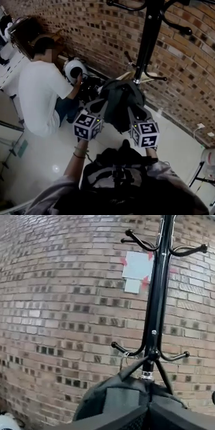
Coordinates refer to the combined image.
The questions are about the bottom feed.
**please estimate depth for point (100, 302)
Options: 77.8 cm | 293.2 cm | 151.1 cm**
77.8 cm

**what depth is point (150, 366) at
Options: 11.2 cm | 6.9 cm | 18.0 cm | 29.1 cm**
29.1 cm

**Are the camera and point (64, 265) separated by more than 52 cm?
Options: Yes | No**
Yes

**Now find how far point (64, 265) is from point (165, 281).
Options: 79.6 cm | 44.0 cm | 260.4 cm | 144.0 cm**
79.6 cm

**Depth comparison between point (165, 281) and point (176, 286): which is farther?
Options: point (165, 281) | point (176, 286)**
point (176, 286)

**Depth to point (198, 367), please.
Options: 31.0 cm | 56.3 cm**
56.3 cm

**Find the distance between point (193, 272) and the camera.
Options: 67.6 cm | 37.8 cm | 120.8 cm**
67.6 cm

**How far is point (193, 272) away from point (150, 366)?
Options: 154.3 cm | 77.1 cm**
77.1 cm

